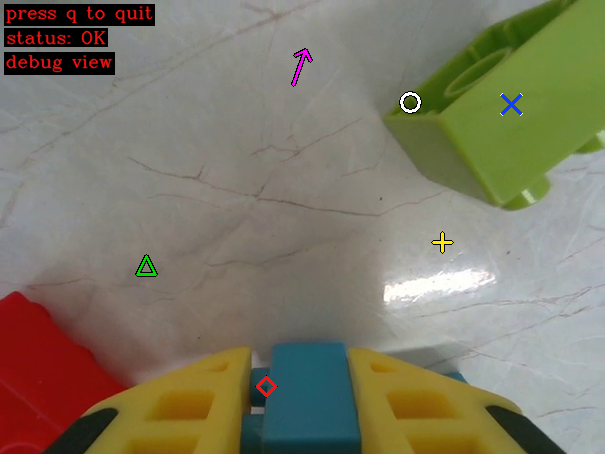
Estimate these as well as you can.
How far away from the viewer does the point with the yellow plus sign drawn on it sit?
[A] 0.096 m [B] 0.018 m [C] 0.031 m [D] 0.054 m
[A]
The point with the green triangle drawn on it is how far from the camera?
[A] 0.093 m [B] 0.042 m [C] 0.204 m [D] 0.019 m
[A]
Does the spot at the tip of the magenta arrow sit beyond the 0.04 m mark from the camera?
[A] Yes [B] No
[A]
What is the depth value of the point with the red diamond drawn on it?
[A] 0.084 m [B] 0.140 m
[A]
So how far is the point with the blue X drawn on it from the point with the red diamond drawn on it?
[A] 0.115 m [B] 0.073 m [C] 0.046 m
[B]
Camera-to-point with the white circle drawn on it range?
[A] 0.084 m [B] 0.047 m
[A]
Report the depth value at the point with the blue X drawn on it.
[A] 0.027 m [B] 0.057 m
[B]
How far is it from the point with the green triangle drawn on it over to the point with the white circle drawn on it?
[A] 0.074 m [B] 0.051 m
[A]
